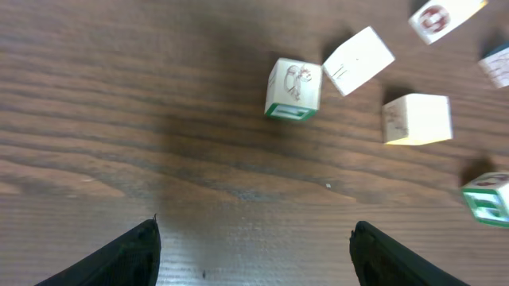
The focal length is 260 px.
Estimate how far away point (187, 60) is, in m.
0.19
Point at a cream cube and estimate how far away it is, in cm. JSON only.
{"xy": [417, 114], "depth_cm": 17.7}
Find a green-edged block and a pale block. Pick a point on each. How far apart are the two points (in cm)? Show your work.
Green-edged block: at (487, 191), depth ≈ 18.6 cm
Pale block: at (363, 56), depth ≈ 17.7 cm
Offset across the image ≈ 13.4 cm
Depth offset = 18.6 - 17.7 = 0.9 cm
Distance = √(offset across the image² + depth offset²) = √(13.4² + 0.9²) = 13.4 cm
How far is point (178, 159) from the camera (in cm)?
17.6
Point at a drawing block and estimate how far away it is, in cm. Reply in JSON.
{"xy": [494, 63], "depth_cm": 22.1}
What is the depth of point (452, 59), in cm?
22.7
